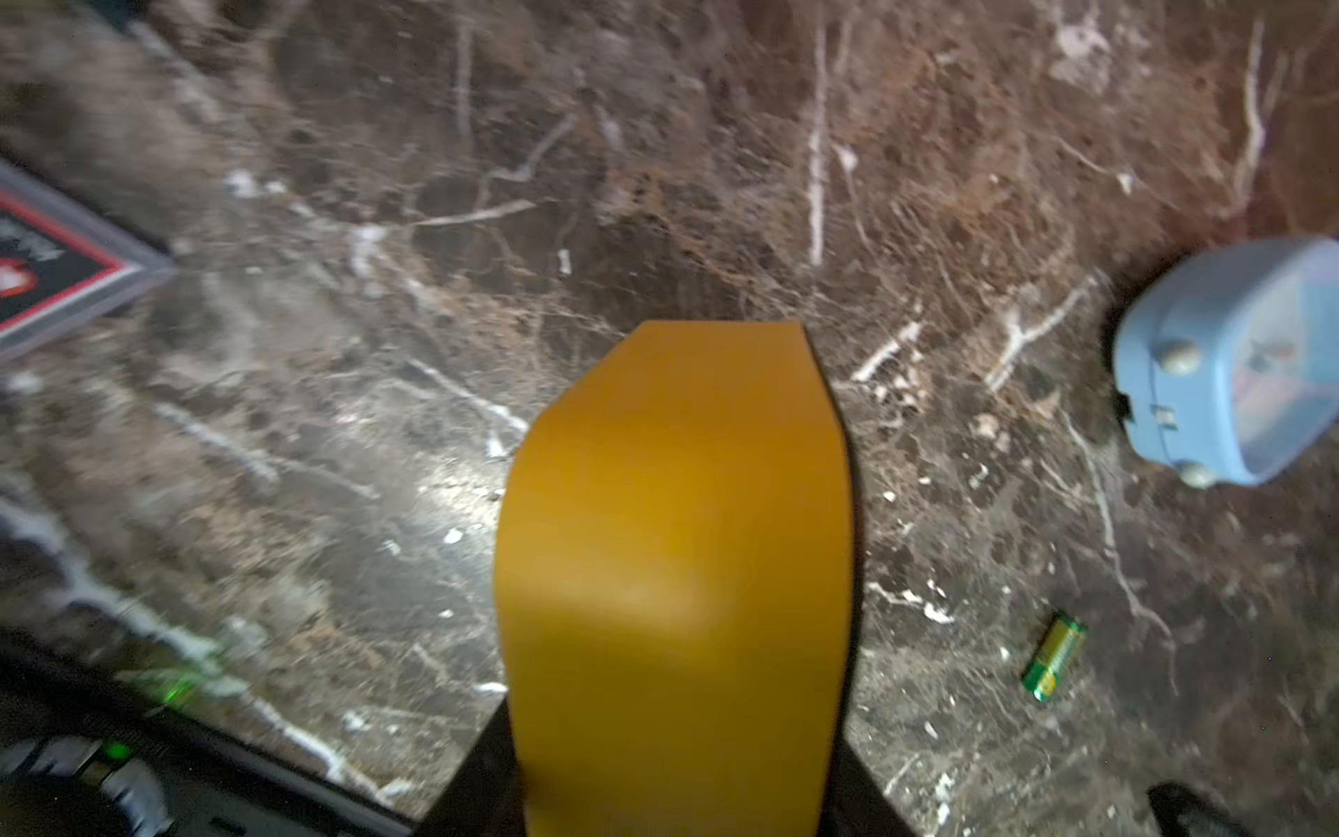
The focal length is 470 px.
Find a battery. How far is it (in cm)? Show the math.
Pixel: (1067, 635)
Edge pixels: (1031, 693), (1074, 620)
Size in the image = sqrt((1074 - 1031)^2 + (693 - 620)^2) = 85 px
Real size: about 4.7 cm
Distance from the camera = focal length * real size / size in the image = 470 * 4.7 / 85 = 26.0 cm
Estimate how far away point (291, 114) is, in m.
0.165
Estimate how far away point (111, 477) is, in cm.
18.2
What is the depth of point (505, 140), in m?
0.177
